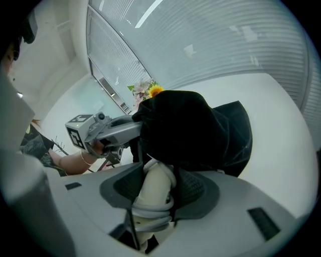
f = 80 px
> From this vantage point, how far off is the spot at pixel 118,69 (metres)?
0.781 metres.
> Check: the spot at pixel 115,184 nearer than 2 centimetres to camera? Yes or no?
No.
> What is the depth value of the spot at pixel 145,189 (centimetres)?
7.2 centimetres.
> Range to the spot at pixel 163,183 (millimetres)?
76 millimetres.
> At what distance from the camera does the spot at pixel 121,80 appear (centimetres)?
95.5 centimetres.
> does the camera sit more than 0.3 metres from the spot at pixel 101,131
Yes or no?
No.
